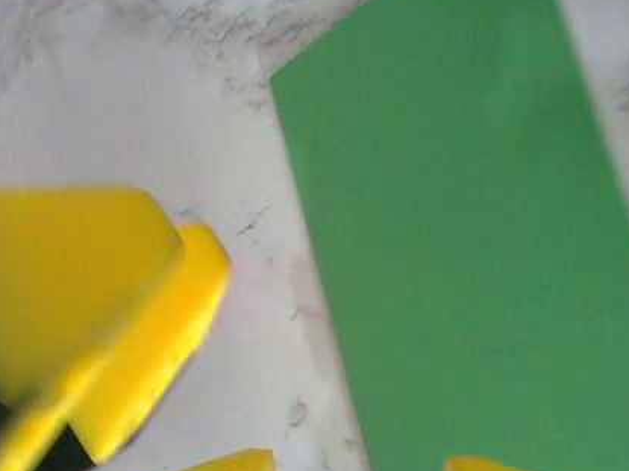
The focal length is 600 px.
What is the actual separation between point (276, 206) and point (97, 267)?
121 mm

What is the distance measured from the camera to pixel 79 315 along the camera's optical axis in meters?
0.091

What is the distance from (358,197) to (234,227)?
0.068 metres

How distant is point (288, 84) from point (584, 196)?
0.110m

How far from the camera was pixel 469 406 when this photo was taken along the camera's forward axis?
0.522ft

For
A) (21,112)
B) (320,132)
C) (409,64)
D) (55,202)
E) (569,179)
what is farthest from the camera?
(21,112)

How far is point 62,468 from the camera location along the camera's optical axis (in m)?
0.148

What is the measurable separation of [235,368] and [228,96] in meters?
0.107

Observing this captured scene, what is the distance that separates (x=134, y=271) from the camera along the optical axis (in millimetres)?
101

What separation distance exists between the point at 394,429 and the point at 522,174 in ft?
0.286

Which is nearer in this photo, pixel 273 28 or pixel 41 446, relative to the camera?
pixel 41 446

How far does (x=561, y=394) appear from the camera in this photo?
13.9cm

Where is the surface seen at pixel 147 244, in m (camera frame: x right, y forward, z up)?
(-0.029, 0.105, -0.002)

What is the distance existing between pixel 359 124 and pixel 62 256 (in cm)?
10.8

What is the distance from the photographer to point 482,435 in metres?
0.156

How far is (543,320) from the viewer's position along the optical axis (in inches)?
5.55

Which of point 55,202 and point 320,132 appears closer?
point 55,202

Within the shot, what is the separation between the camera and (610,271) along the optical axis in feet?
0.420

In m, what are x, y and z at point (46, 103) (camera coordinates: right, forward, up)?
(-0.160, 0.371, 0.079)

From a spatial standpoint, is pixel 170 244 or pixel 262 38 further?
pixel 262 38

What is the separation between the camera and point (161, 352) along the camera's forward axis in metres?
0.141

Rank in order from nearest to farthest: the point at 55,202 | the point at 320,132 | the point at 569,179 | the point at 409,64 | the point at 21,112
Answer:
the point at 55,202 → the point at 569,179 → the point at 409,64 → the point at 320,132 → the point at 21,112

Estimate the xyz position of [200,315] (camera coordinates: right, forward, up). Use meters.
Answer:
(-0.027, 0.145, -0.019)
